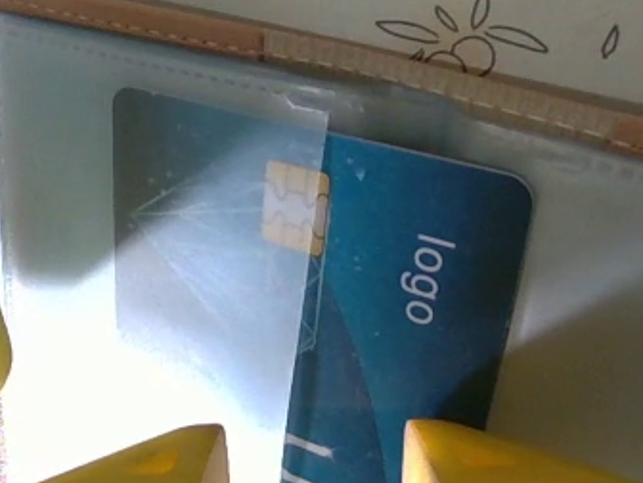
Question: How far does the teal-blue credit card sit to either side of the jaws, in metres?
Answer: Right: 0.011 meters.

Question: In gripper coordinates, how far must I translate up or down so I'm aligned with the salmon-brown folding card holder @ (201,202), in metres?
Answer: Up: 0.025 meters.

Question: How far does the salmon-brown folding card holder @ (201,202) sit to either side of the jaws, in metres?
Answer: Left: 0.015 meters.

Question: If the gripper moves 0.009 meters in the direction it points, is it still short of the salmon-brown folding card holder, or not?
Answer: Yes.

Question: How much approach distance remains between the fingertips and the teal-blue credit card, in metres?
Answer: 0.007 meters.

